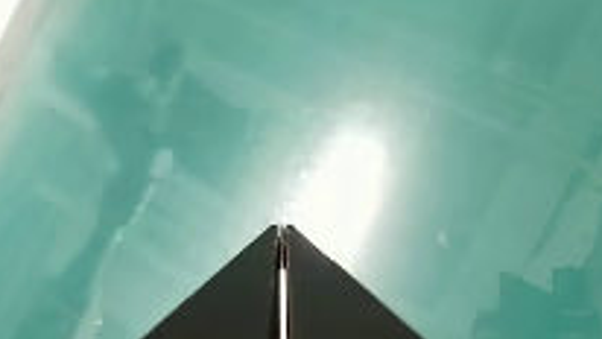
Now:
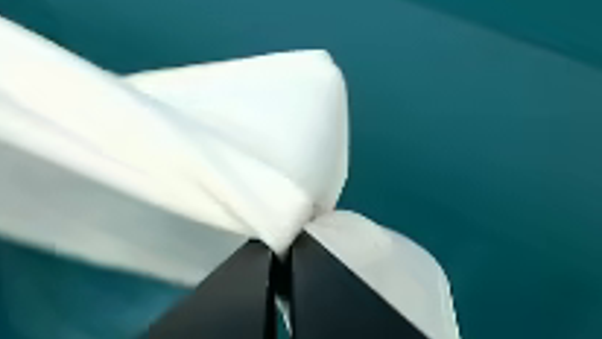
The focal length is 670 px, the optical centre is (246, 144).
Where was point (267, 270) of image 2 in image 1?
on the gripper
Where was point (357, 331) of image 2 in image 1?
on the gripper
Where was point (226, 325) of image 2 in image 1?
on the gripper
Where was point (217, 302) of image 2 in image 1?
on the gripper
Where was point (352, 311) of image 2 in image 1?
on the gripper
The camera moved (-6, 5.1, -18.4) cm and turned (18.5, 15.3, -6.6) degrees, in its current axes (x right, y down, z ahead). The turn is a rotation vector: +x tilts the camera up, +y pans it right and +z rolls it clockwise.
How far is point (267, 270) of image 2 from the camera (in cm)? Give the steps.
Match in image 1: it moves with the camera, so can't triangulate
Depth ≈ 13.8 cm
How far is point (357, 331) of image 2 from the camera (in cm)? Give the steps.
Match in image 1: it moves with the camera, so can't triangulate
Depth ≈ 10.9 cm
